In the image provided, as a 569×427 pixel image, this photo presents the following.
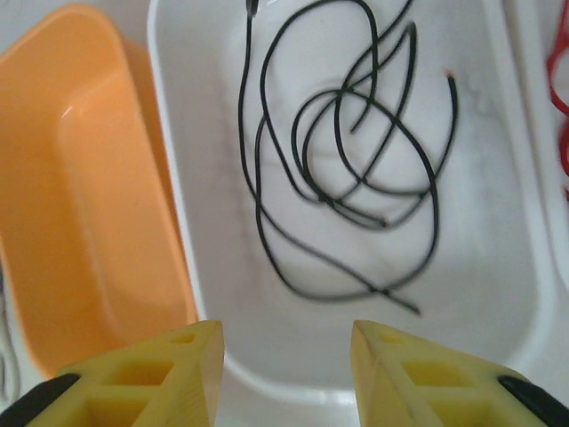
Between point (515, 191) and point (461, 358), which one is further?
point (515, 191)

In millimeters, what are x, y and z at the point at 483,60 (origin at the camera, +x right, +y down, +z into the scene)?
(84, -64, 145)

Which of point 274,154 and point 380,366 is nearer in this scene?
point 380,366

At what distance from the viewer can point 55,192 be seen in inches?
11.84

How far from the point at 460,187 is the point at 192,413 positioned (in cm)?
17.8

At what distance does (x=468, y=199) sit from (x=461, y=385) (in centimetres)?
14.7

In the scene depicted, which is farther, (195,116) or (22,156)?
(22,156)

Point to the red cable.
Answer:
[564, 106]

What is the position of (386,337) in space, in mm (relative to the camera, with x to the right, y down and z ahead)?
(24, 28, 80)

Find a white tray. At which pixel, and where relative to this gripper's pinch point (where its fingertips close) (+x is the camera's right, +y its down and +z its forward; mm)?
[484, 302], offset (105, 13, 88)

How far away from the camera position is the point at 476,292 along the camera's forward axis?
18.7 cm

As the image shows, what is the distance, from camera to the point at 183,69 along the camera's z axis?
210mm

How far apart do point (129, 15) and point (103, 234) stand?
0.598 ft

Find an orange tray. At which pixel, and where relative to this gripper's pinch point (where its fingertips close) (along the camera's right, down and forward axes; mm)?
(98, 196), offset (-161, -49, 207)

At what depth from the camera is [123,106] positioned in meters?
0.282

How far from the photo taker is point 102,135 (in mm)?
293

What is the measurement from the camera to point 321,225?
0.226 m

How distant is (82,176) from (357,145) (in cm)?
24.1

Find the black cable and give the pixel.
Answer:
(382, 291)

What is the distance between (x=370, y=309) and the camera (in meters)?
0.216

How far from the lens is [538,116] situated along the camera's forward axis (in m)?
0.125
